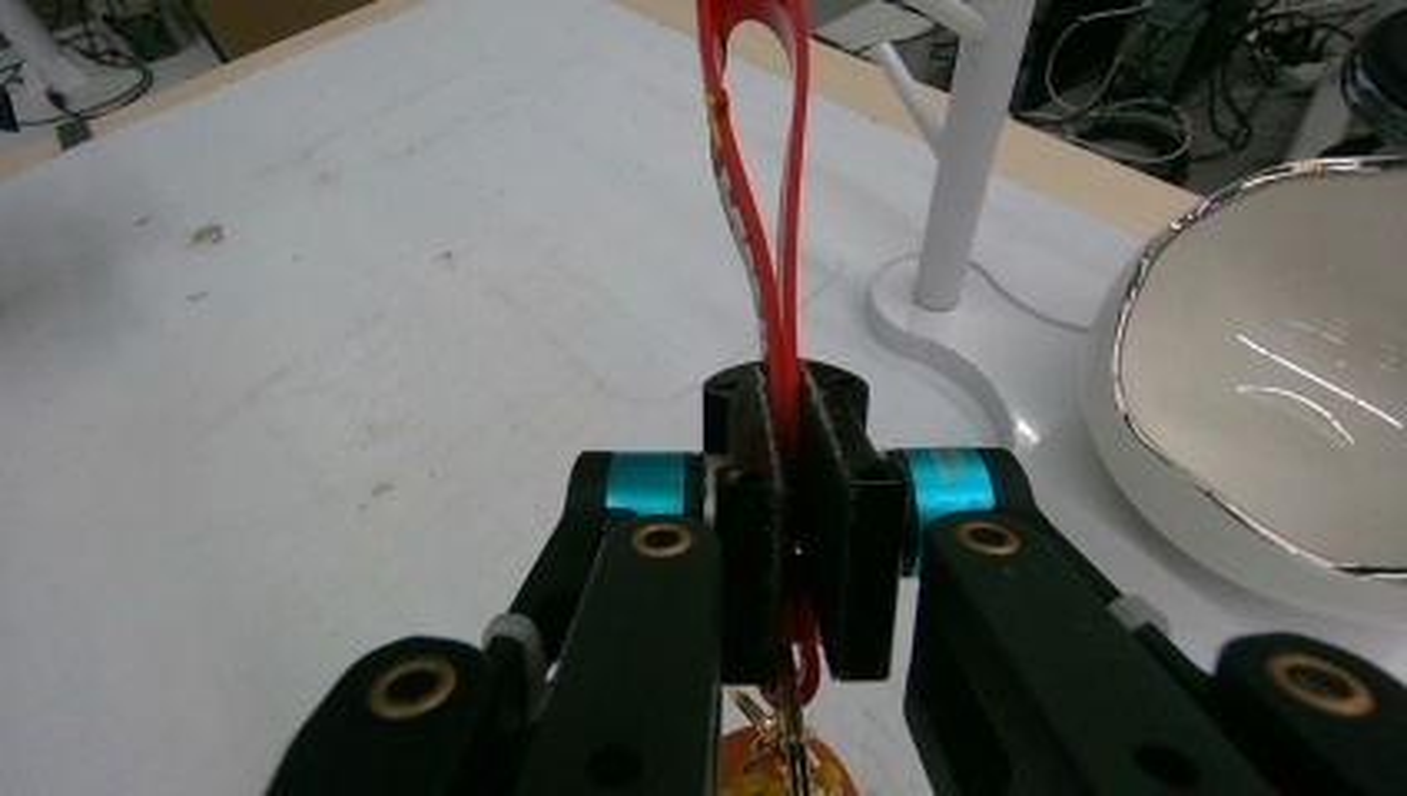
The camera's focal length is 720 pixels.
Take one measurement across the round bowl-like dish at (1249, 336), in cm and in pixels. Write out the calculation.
Actual size ≈ 12.2 cm
Edges: (1244, 184), (1244, 582)
Size in pixels = 582 - 184 = 398 px
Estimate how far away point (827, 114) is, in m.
0.436
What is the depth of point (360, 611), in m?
0.266
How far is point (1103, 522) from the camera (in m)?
0.249
